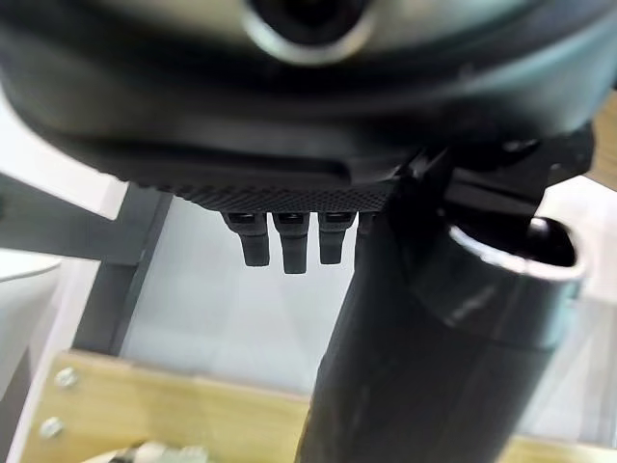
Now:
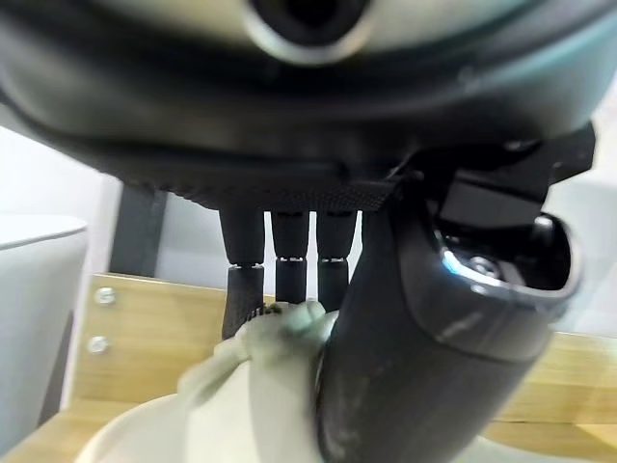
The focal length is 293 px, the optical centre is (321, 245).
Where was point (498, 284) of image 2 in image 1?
moved
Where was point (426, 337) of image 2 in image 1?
on the gripper
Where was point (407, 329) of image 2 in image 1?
on the gripper
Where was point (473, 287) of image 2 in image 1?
moved
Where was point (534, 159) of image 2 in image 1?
on the gripper
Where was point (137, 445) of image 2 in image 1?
out of view
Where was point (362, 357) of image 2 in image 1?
on the gripper
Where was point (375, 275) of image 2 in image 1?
on the gripper
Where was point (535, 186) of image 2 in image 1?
on the gripper
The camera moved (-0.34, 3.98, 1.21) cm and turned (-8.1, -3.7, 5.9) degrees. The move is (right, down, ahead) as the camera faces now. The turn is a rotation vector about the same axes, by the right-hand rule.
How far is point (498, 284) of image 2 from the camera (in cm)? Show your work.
In image 1: it moved, so can't triangulate
Depth by eye ≈ 4.8 cm
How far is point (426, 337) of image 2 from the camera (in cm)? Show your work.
In image 1: it moves with the camera, so can't triangulate
Depth by eye ≈ 5.6 cm
